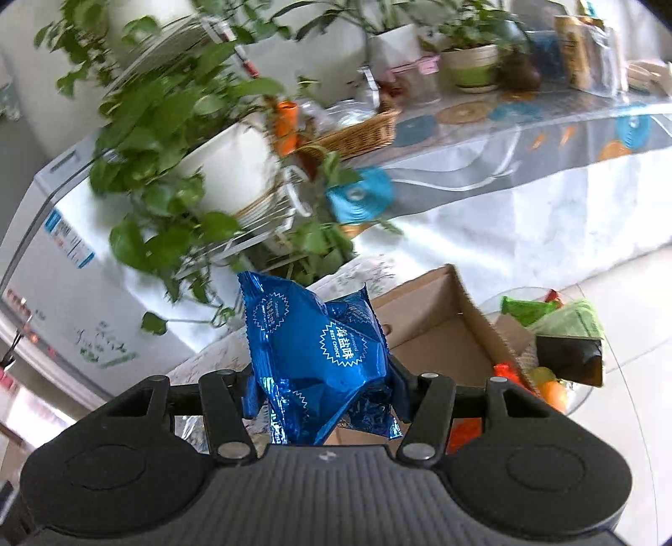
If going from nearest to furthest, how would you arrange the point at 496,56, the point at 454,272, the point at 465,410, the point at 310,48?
the point at 465,410 < the point at 454,272 < the point at 496,56 < the point at 310,48

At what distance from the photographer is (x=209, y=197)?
1.314 ft

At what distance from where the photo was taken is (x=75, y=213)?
0.364 m

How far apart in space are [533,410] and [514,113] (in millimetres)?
540

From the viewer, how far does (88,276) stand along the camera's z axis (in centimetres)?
42.5

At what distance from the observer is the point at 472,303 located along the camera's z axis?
0.294 m

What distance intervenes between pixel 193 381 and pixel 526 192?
68.1 cm

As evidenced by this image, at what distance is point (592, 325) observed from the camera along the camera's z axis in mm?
351

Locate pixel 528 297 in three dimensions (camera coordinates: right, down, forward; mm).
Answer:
(419, 23, 549)

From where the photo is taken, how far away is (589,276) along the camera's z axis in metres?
0.540

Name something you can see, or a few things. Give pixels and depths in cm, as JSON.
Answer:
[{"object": "blue foil packet", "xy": [319, 357], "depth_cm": 11.2}]

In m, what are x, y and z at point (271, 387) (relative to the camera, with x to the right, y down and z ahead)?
(-0.021, 0.038, 0.111)

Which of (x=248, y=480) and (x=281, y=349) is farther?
(x=281, y=349)

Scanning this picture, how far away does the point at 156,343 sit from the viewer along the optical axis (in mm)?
543

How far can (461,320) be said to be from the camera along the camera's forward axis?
0.342m

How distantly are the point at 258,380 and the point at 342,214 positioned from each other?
0.413 m

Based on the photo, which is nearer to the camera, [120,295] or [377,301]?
[377,301]

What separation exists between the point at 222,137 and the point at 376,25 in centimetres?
43.8
